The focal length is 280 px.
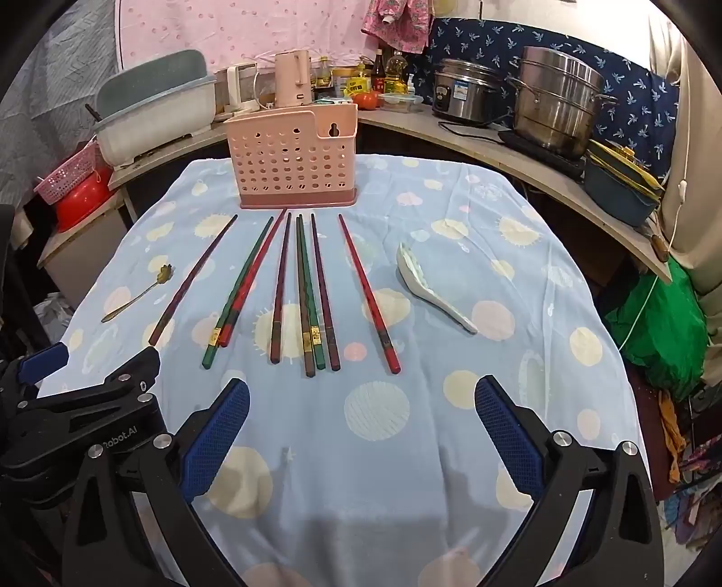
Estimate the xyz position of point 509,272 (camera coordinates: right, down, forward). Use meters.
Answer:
(0.173, -0.037, 0.297)

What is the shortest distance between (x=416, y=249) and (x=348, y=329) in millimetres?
138

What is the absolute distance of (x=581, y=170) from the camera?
53.7cm

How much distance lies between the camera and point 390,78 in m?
0.960

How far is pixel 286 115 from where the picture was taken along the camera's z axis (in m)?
0.291

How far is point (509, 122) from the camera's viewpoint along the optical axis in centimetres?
93.7

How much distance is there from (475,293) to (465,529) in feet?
0.730

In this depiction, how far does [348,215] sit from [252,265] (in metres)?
0.151

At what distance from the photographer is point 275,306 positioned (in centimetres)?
25.9

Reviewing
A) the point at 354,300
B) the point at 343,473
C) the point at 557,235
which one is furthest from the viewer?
the point at 557,235

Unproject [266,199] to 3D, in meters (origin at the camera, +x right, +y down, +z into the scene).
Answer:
(-0.147, -0.159, 0.388)

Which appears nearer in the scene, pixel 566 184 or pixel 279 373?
pixel 279 373

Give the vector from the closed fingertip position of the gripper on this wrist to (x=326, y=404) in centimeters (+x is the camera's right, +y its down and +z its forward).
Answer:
(-2.8, 3.8, 6.8)

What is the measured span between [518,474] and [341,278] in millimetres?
250

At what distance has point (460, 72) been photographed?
70.1 cm

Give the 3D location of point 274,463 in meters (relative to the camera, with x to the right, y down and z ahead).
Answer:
(-0.061, 0.109, 0.163)

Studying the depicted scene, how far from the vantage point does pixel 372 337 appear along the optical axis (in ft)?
0.799

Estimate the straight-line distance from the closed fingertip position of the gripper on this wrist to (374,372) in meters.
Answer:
0.092

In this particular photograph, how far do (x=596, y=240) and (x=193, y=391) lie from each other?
84.6 centimetres

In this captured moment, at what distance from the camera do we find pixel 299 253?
0.314 metres

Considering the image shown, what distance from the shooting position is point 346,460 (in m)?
0.167

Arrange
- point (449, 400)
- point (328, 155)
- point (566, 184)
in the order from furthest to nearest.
point (566, 184) > point (328, 155) > point (449, 400)

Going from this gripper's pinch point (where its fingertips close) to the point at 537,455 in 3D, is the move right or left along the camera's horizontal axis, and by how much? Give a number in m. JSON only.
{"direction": "right", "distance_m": 0.049}

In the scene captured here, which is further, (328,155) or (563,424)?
(328,155)

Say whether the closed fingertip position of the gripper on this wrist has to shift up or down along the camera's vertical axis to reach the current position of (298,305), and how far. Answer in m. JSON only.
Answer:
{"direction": "up", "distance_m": 0.034}

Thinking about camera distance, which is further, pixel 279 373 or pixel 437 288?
pixel 437 288

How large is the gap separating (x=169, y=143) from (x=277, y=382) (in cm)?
87.4
